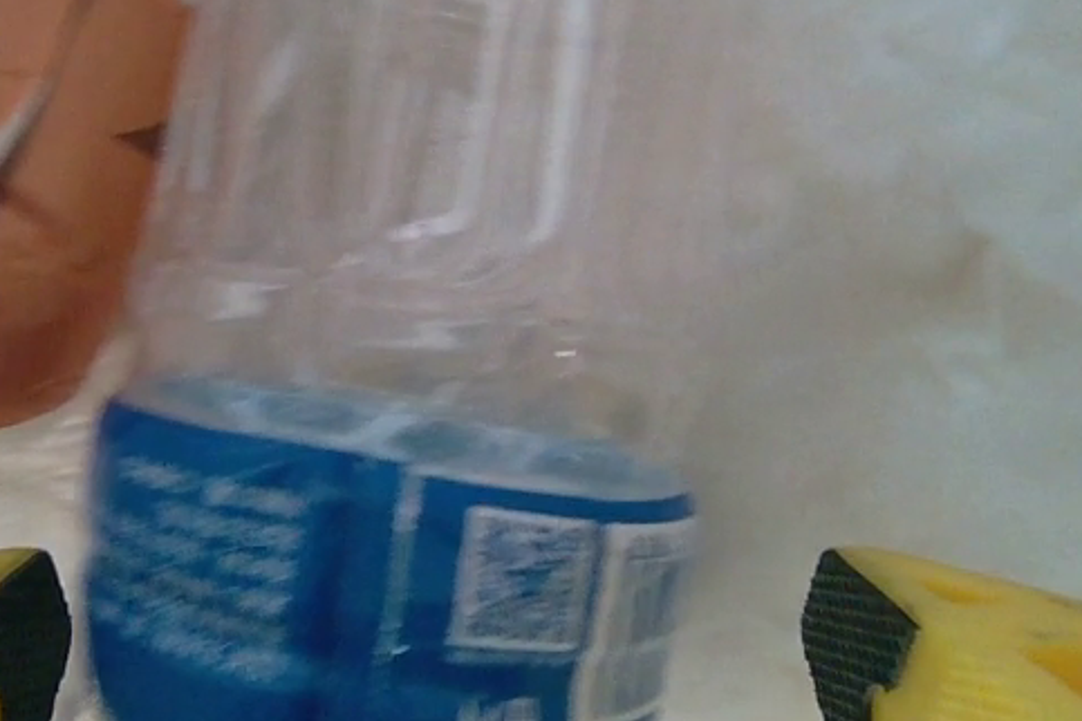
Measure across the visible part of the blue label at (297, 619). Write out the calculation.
Physical size ≈ 5.5 cm
Edge pixels: (91, 586), (661, 678)
Size in pixels = sqrt((661 - 91)^2 + (678 - 586)^2) = 577 px
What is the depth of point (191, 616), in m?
0.074
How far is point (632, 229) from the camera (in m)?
0.129
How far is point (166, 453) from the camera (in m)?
0.079
